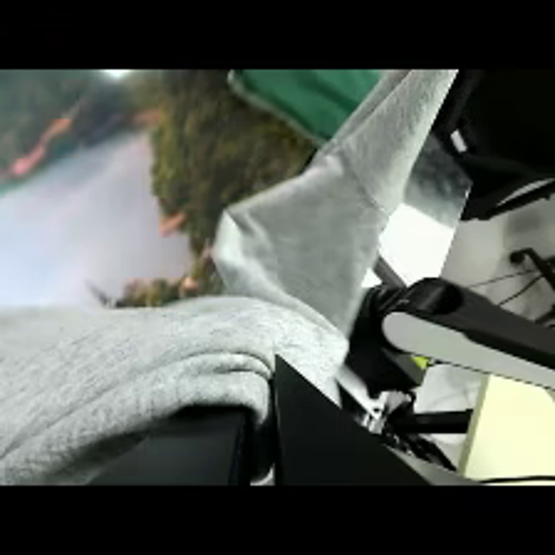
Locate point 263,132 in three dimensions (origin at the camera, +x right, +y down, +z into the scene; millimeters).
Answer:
(7, -213, 822)

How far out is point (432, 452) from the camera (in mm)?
829

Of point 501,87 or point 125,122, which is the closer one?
point 125,122

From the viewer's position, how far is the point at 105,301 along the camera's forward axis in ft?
1.986

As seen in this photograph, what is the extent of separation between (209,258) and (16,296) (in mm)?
235

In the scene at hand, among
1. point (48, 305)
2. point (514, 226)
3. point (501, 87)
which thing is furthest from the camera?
point (514, 226)

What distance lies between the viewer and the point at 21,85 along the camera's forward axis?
609 millimetres

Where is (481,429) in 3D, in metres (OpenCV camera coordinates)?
(0.330, 0.212, 0.879)

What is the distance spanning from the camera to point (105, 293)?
607 mm

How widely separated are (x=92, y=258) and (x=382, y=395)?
412mm

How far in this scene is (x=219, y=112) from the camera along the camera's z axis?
774mm

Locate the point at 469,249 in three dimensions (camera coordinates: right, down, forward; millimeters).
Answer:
(880, -159, 2483)

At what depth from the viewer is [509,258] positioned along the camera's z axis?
265.3 cm

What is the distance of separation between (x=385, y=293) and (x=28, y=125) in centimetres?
43.6

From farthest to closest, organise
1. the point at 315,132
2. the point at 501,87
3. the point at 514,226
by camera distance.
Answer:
1. the point at 514,226
2. the point at 501,87
3. the point at 315,132

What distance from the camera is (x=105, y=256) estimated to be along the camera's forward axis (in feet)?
2.023

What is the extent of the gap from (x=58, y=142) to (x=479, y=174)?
4.365ft

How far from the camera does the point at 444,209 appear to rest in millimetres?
1063

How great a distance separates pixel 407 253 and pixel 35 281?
59.3 centimetres

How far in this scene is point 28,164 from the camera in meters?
0.584

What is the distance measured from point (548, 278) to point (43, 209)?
254.7 centimetres

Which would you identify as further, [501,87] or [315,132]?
[501,87]

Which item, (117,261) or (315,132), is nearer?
(117,261)
